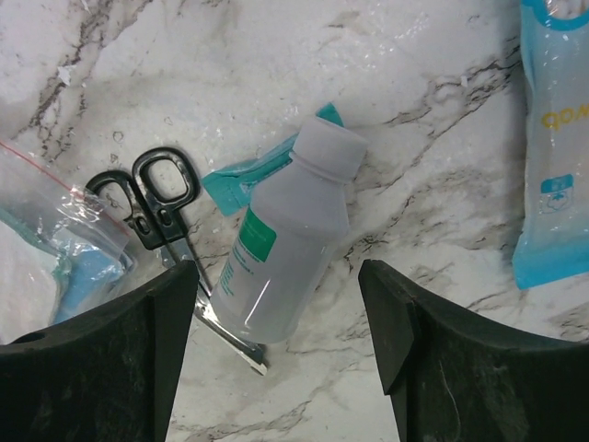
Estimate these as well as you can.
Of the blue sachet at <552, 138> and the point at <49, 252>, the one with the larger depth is the point at <49, 252>.
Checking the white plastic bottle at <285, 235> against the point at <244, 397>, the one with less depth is the white plastic bottle at <285, 235>.
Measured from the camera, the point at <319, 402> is 22.7 centimetres away.
